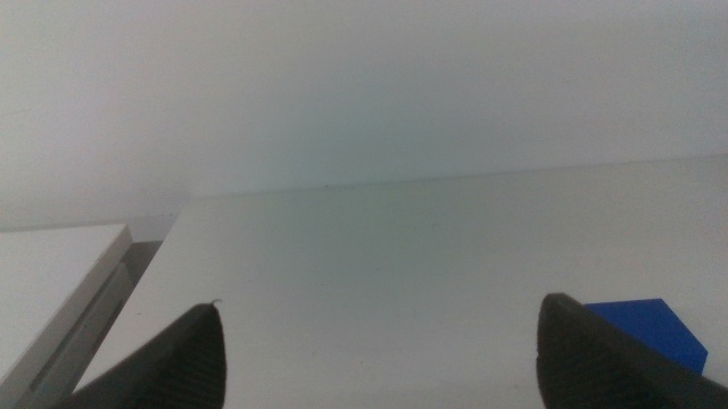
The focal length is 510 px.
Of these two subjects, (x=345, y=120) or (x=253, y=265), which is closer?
(x=253, y=265)

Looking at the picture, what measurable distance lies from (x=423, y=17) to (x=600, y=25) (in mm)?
195

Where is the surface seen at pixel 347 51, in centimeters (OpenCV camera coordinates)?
(-2.4, -17.2, 57.0)

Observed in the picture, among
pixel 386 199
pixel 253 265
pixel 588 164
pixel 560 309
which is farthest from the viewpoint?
pixel 588 164

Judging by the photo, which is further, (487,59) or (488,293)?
(487,59)

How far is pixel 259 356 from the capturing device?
0.376m

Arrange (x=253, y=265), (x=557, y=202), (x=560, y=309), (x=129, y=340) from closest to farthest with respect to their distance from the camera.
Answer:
1. (x=560, y=309)
2. (x=129, y=340)
3. (x=253, y=265)
4. (x=557, y=202)

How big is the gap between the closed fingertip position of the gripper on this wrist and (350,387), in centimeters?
24.2

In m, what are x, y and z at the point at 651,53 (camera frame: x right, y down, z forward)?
(0.318, -0.173, 0.584)

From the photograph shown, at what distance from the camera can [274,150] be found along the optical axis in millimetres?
618

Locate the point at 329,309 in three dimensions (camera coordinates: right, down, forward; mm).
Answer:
(-33, 83, 418)

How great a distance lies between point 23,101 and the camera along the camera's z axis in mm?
584

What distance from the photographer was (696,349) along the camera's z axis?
0.287 metres

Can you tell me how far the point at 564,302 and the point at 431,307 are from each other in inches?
12.17

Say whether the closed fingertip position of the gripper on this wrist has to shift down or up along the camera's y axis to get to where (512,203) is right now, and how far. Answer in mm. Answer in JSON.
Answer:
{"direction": "up", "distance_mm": 32}

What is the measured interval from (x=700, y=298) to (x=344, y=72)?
40.4cm

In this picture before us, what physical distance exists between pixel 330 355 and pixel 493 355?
0.115 metres

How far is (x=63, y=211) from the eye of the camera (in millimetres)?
645

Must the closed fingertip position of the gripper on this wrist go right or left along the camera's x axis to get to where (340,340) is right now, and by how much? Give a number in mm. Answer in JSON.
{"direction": "left", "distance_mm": 25}

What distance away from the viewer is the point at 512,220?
0.530 m

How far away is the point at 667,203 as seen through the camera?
53.8 cm

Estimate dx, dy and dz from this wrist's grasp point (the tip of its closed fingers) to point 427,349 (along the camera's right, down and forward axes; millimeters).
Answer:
(38, 74, 251)

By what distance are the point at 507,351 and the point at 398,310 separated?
9.1 cm

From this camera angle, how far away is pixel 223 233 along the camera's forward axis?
0.552m

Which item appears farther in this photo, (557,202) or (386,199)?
(386,199)

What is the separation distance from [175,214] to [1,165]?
0.678 feet

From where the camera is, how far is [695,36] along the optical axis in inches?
22.73
